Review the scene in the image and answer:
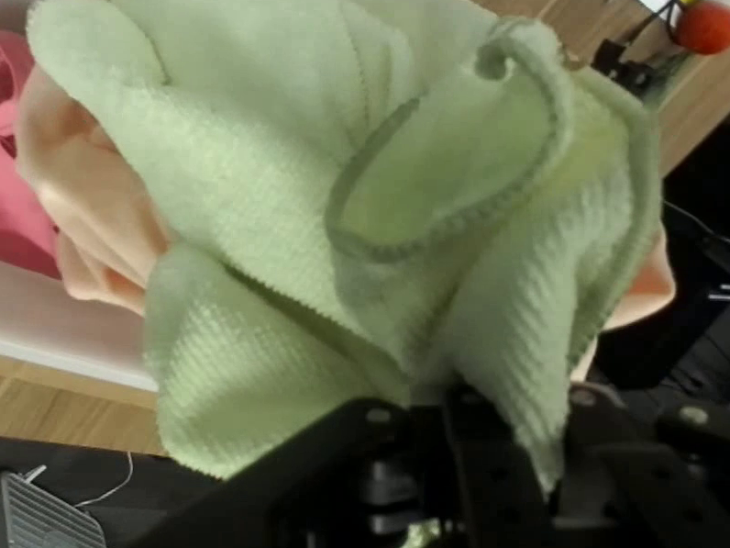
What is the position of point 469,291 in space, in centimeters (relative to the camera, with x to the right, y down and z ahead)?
(2.1, 0.3, 13.4)

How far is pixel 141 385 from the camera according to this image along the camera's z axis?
404 mm

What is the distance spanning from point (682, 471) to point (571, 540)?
0.02 m

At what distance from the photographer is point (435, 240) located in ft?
0.46

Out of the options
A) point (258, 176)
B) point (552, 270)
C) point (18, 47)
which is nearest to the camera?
point (552, 270)

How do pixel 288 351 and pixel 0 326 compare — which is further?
pixel 0 326

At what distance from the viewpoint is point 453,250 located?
0.458ft

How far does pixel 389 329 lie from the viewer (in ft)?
0.47

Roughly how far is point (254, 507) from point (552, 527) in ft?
0.13

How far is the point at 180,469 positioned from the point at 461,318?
8.742 feet

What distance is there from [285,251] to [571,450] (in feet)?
0.24

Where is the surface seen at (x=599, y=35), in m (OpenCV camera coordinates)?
(0.312, -0.317, 0.895)

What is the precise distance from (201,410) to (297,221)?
48 millimetres

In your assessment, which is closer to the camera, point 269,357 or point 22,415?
point 269,357

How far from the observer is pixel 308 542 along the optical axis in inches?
3.96

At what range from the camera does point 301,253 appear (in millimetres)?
152

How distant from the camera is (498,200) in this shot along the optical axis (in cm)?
13.5

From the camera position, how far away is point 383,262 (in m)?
0.14

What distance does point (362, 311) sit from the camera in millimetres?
146

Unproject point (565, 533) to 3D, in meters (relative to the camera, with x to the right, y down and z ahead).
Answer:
(0.028, 0.036, 0.093)

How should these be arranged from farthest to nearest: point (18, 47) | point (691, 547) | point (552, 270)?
point (18, 47)
point (552, 270)
point (691, 547)

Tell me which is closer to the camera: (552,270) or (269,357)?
(552,270)

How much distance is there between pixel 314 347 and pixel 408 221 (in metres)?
0.04
